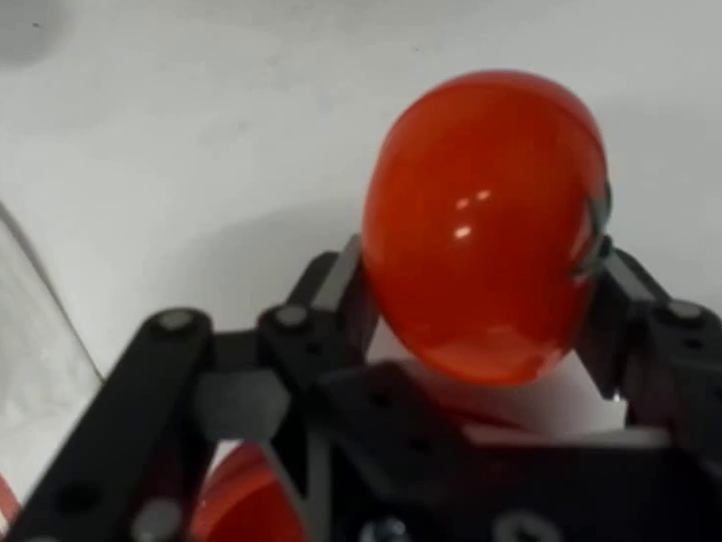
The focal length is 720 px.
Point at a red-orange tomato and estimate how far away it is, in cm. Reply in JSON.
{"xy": [488, 186], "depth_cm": 12.8}
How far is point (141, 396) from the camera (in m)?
0.101
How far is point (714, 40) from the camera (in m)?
0.226
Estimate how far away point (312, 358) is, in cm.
11.5
